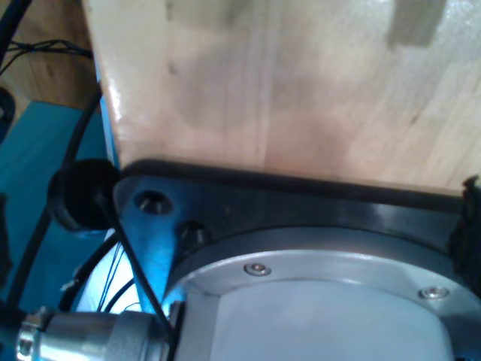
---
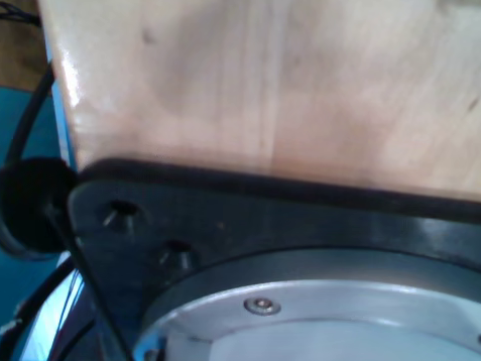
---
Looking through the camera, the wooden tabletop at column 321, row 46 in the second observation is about 11 cm away.
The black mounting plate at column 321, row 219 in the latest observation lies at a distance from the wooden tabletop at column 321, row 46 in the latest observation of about 4 cm.
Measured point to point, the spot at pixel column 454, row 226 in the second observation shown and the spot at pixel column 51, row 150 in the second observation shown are 114 cm apart.
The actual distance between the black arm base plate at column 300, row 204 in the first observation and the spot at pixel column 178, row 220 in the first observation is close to 4 cm.
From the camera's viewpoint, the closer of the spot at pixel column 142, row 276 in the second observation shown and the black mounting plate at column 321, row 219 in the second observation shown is the black mounting plate at column 321, row 219 in the second observation shown.
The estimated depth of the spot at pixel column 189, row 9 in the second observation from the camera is 10 cm.
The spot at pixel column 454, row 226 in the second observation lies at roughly 13 cm from the camera.
